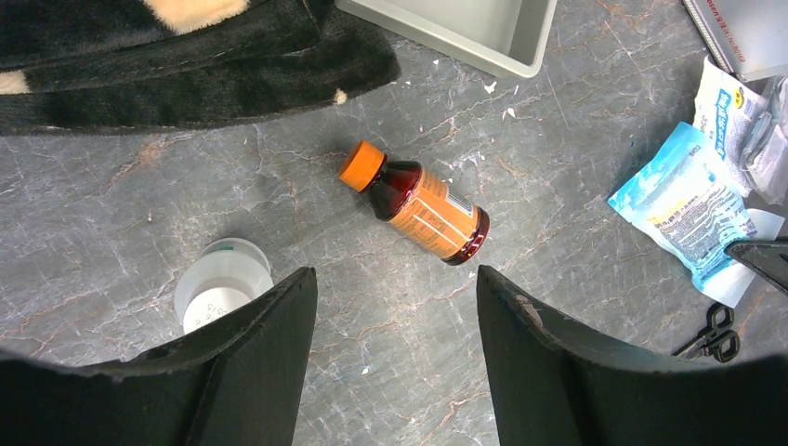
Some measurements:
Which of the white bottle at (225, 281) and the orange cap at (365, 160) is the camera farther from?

The orange cap.

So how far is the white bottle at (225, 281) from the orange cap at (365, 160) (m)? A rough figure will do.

About 0.11 meters.

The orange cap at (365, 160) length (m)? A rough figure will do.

About 0.03 meters.

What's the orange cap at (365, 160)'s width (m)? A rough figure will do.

About 0.02 meters.

